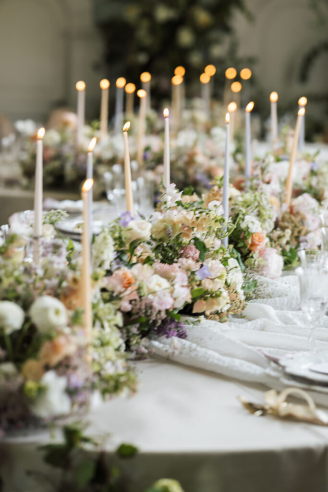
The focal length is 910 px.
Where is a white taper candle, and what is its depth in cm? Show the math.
Location: (166, 150)
Edges: (166, 107), (166, 188)
Size in pixels = 188 - 107 = 81 px
Physical size ~ 19.7 cm
Depth = focal length * physical size / size in pixels = 910 * 19.7 / 81 = 221.3 cm
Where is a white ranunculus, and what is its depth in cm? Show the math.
Location: (52, 397)
Edges: (47, 417), (55, 372)
Size in pixels = sqrt((55 - 47)**2 + (417 - 372)**2) = 46 px
Physical size ~ 8.0 cm
Depth = focal length * physical size / size in pixels = 910 * 8.0 / 46 = 158.3 cm
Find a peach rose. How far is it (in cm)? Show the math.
Location: (56, 350)
Edges: (40, 360), (71, 341)
Size in pixels = sqrt((71 - 40)**2 + (360 - 341)**2) = 36 px
Physical size ~ 6.4 cm
Depth = focal length * physical size / size in pixels = 910 * 6.4 / 36 = 161.8 cm
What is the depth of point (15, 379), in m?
1.592
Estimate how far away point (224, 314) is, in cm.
209.4
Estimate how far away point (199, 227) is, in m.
2.047
